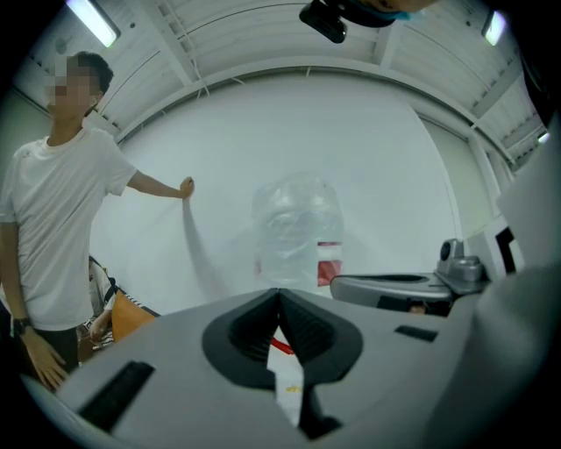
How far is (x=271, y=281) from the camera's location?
0.944 ft

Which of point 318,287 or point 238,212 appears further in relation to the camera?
point 238,212

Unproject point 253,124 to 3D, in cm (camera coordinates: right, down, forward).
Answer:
(-17.9, -69.0, 77.0)

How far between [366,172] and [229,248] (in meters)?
0.808

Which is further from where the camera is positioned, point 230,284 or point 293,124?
point 293,124

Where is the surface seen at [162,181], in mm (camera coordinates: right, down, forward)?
(-894, -332, 786)

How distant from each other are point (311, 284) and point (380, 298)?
20.8cm

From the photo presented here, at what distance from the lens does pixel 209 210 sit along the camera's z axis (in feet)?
2.193

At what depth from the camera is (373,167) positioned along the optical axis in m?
0.602

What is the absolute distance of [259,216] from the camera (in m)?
0.335

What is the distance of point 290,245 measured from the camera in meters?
0.287

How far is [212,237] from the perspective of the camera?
633 millimetres

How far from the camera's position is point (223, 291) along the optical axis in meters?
0.568

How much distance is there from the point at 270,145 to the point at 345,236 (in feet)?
2.120

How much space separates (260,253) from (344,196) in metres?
0.493

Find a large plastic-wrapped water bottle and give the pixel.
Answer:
(298,230)

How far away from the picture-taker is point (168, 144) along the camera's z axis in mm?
886
